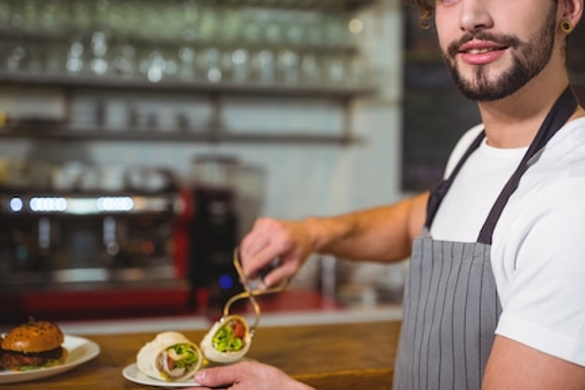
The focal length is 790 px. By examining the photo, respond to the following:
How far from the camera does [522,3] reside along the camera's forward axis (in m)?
1.36

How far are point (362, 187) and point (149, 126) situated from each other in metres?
1.13

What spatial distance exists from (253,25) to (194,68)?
16.9 inches

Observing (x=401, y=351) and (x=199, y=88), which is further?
(x=199, y=88)

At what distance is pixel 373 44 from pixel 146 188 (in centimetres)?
141

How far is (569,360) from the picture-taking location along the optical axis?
1.11m

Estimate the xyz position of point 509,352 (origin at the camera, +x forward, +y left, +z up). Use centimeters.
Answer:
(115, -32, -23)

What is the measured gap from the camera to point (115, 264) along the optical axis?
11.1 ft

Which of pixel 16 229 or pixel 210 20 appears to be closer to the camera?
pixel 16 229

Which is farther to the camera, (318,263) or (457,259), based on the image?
(318,263)

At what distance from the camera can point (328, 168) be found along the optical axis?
4.16 m

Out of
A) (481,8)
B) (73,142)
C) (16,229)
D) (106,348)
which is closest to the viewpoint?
(481,8)

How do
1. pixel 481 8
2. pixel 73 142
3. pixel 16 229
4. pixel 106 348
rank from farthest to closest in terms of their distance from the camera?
pixel 73 142 → pixel 16 229 → pixel 106 348 → pixel 481 8

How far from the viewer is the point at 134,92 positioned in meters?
3.92

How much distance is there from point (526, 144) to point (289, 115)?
8.78 feet

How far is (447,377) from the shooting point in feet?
4.59

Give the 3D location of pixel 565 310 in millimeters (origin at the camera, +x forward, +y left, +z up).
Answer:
(1120, -389, -166)

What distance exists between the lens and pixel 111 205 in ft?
10.9

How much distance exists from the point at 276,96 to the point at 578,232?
3.01 metres

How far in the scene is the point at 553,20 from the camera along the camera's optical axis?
1.40m

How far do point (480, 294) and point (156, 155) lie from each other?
9.18ft

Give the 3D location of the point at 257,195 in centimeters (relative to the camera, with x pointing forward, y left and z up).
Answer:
(409, 18, 0)

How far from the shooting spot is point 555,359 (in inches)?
44.1
